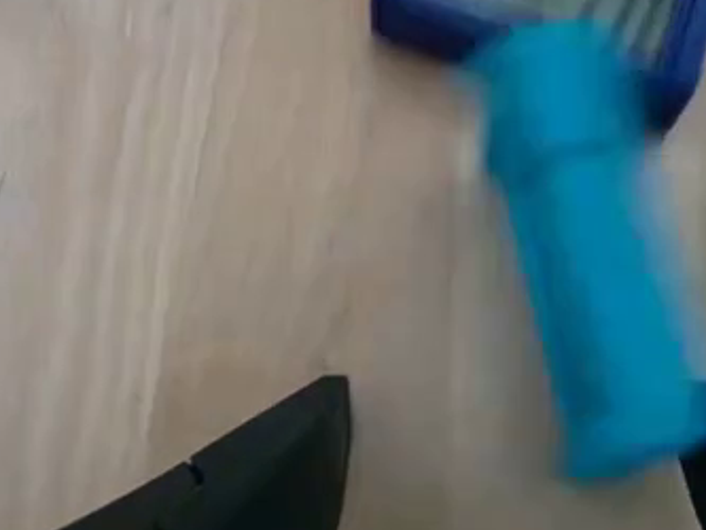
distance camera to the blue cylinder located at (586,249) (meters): 0.091
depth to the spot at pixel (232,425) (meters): 0.112
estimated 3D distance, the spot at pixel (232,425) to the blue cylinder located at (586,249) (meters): 0.061
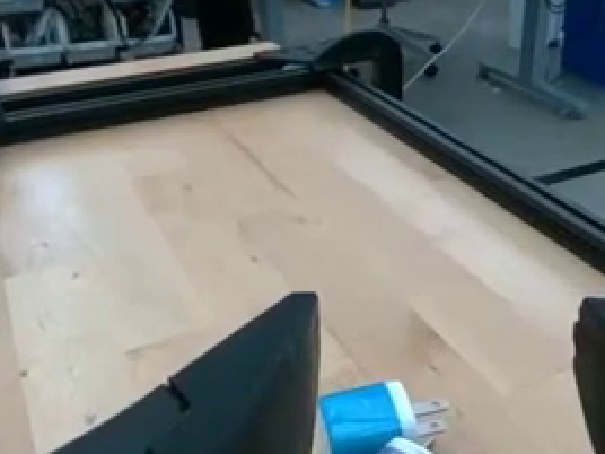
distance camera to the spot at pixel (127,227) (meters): 0.482
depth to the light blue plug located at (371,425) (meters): 0.276
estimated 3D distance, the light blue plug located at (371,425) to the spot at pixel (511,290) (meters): 0.156
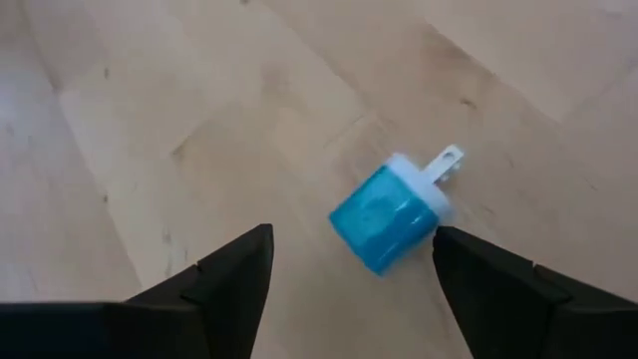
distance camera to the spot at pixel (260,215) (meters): 0.140
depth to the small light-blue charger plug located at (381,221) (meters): 0.096
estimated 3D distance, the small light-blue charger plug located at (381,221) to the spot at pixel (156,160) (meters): 0.123
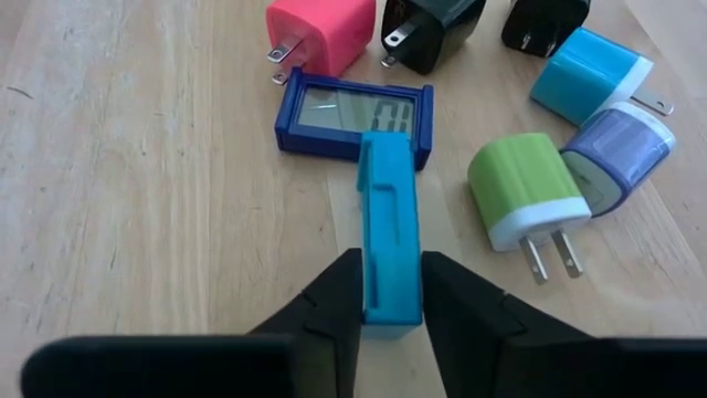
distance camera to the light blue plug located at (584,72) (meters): 0.146
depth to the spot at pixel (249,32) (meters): 0.184
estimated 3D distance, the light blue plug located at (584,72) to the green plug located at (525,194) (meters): 0.069
